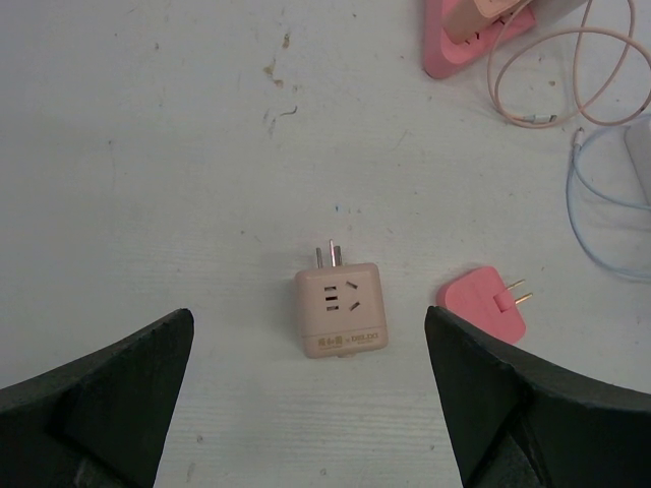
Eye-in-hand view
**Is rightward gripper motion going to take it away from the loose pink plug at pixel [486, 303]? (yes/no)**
No.

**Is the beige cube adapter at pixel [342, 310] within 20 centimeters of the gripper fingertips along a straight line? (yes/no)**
Yes.

